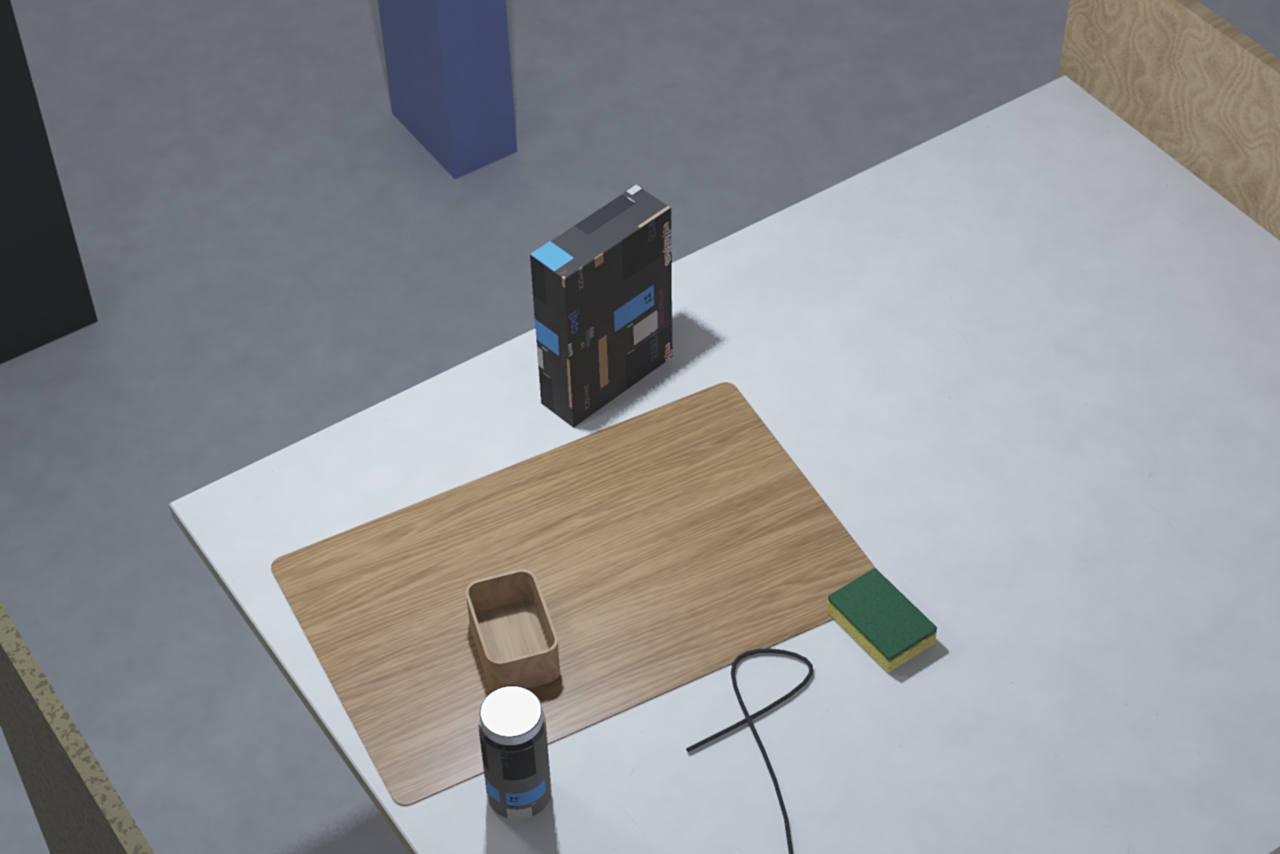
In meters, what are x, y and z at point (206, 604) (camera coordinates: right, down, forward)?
(-0.687, 0.281, 3.579)

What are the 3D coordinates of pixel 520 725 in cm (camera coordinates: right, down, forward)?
(-11.3, 28.2, 213.4)

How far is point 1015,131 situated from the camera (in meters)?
2.928

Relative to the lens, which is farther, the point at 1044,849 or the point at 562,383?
the point at 562,383

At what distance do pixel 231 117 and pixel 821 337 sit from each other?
2055mm

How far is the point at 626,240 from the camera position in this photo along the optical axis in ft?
8.066

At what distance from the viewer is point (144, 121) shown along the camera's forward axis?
439.4 centimetres

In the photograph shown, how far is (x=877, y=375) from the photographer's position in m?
2.634

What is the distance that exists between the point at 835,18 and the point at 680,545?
7.700 ft

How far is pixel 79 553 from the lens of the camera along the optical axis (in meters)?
3.655

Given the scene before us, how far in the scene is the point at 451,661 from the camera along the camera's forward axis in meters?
2.361

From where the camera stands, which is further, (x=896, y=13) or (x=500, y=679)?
(x=896, y=13)

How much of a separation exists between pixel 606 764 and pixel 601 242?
0.568 meters

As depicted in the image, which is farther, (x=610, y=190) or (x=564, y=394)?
(x=610, y=190)

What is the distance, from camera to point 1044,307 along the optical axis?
2.706 m

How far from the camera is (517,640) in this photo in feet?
7.790

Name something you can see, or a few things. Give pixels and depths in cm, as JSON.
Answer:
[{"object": "sponge", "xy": [882, 619], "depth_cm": 235.5}, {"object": "box", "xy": [603, 304], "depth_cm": 249.3}]

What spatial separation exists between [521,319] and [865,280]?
4.426 feet
